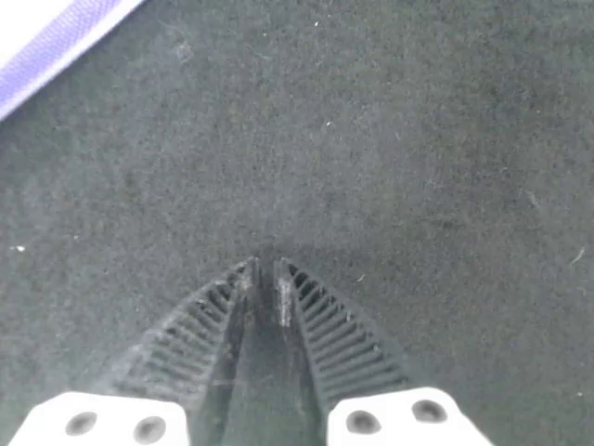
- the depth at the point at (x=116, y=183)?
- Approximately 13.0 centimetres.
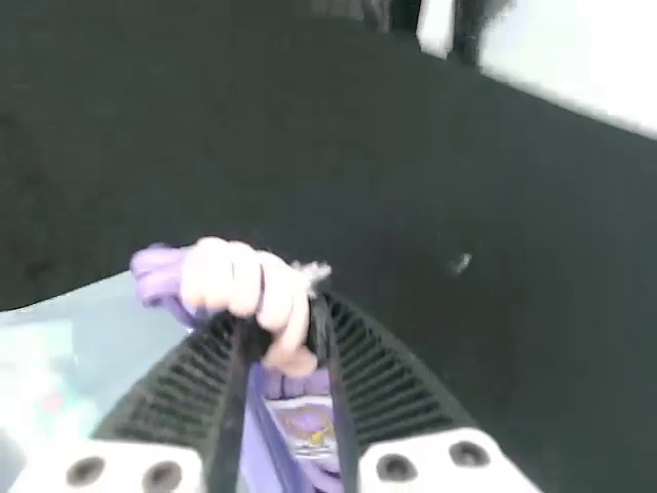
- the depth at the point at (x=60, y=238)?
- Approximately 28.8 centimetres.
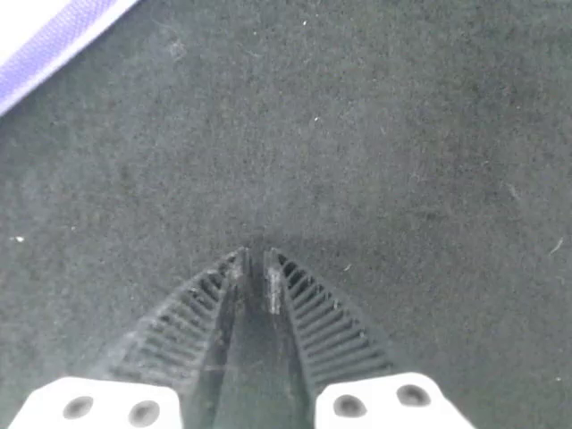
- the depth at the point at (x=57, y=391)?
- Approximately 7.2 centimetres.
